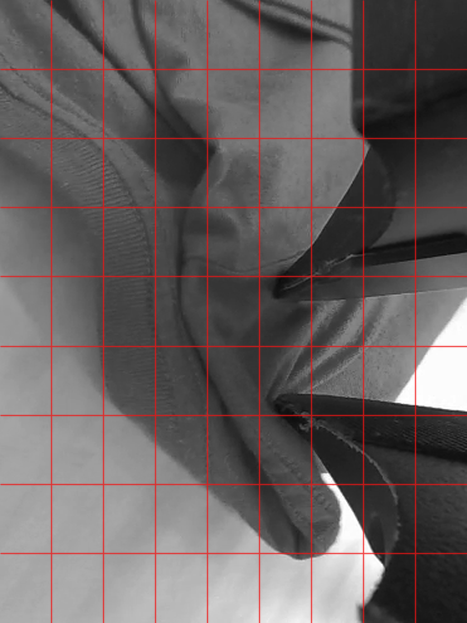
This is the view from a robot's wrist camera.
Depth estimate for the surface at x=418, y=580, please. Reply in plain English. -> About 3.9cm.
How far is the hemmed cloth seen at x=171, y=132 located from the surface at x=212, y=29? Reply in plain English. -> Around 3.7cm.
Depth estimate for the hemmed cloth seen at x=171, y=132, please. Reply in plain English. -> That's 13.7cm.
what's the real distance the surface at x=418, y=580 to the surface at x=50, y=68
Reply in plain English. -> ~12.9cm
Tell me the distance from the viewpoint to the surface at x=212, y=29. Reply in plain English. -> 14.8cm from the camera.
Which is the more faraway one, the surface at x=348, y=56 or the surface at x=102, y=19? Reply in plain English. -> The surface at x=348, y=56 is further away.
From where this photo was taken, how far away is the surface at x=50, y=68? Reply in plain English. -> The camera is 12.0cm from the surface at x=50, y=68.
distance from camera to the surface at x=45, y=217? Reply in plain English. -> Roughly 11.8cm from the viewpoint.
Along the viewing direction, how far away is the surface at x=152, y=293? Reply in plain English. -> Its depth is about 12.2cm.
